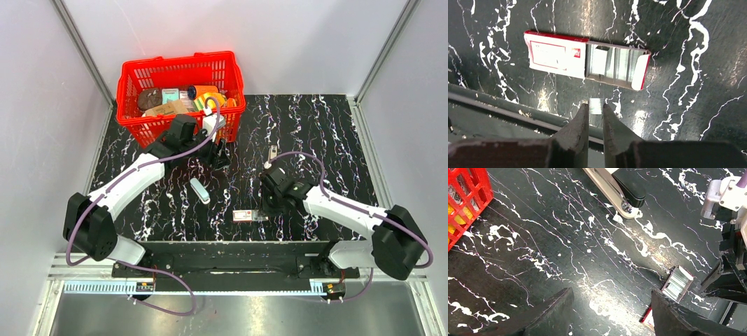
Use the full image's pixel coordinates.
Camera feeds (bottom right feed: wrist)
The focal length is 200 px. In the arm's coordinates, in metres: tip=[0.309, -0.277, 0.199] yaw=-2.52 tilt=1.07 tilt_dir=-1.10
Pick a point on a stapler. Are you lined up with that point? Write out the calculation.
Stapler: at (610, 172)
Going straight down, the gripper lands at: (581, 299)
Offset right in the image ≈ 0.030 m
Offset up in the image ≈ 0.195 m
Image right, in the arm's axes = (cos(yaw), sin(yaw)) = (cos(-2.52), sin(-2.52)) = (-0.813, -0.582)
Image up, in the arm's axes = (-sin(yaw), cos(yaw)) = (0.582, -0.813)
Move = offset right · image right + offset up · image up = 0.030 · (-0.813, -0.582) + 0.195 · (0.582, -0.813) = (0.089, -0.176) m
Target = tip + move = (0.309, -0.277) + (0.089, -0.176) = (0.398, -0.453) m
Length of the move = √(0.089² + (-0.176)²) = 0.197 m
Lined up (within 0.02 m)? 0.197 ≥ 0.02, so no
